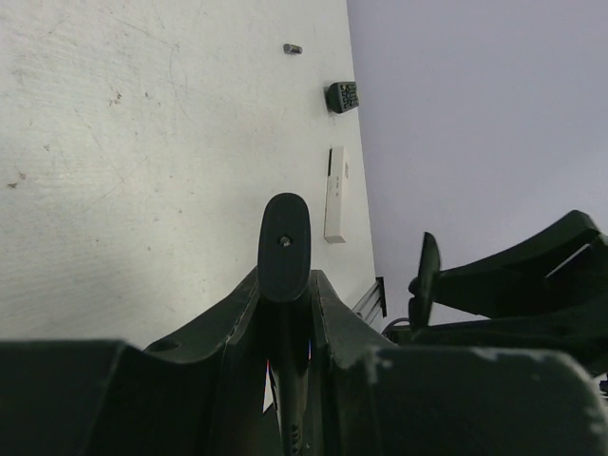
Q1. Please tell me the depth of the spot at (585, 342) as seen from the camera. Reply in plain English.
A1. Approximately 195 millimeters.

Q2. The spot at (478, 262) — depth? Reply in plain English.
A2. Estimated at 262 millimeters.

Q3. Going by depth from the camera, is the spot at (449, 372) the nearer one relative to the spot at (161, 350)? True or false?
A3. true

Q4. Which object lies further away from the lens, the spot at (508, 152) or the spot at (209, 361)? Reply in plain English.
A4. The spot at (508, 152) is farther.

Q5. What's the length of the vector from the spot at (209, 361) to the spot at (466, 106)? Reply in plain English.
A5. They're about 806 millimeters apart.

